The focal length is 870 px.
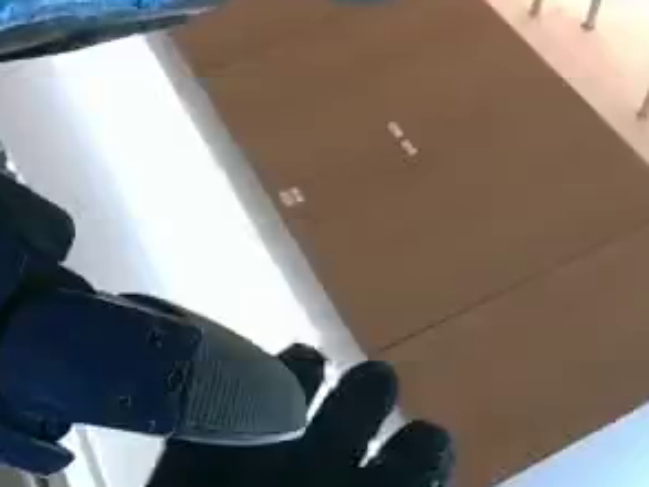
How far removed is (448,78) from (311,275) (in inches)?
28.39

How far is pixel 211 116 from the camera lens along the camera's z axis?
253.5 cm

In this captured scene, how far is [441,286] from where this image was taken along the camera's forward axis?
2137 millimetres

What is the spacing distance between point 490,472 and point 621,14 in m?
1.692

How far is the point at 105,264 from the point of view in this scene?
2.401m

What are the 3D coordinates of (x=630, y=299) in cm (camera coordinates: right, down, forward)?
(70.6, 12.6, 211.8)

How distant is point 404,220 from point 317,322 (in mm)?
337

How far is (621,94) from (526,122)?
0.472 metres

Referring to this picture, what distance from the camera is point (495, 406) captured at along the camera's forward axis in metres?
1.979

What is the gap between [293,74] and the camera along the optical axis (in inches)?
98.57

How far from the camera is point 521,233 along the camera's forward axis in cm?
221.3

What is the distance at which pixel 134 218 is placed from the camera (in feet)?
8.160

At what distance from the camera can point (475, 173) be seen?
2316 mm

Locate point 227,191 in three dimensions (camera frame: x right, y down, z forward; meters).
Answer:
(-0.288, -0.154, 2.538)

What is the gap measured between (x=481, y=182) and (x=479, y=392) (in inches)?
22.70

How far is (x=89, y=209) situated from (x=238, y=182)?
0.451 meters

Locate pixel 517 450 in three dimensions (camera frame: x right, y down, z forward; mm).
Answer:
(400, 431, 1925)

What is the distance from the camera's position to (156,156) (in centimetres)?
260.3
